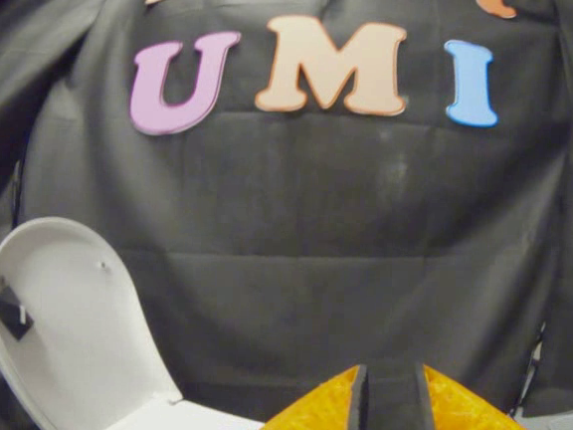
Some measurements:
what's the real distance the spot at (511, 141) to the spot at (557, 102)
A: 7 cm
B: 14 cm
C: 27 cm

C

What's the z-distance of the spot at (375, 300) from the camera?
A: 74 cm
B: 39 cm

A

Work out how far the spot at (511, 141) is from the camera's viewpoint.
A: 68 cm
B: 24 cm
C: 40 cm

A

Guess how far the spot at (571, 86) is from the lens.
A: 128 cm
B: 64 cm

B

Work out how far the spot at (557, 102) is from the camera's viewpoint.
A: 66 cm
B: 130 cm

A

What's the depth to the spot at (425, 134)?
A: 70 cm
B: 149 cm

A

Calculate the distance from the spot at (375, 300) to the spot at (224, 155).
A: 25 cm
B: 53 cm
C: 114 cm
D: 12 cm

B

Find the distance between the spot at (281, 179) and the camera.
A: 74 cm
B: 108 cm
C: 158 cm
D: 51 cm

A

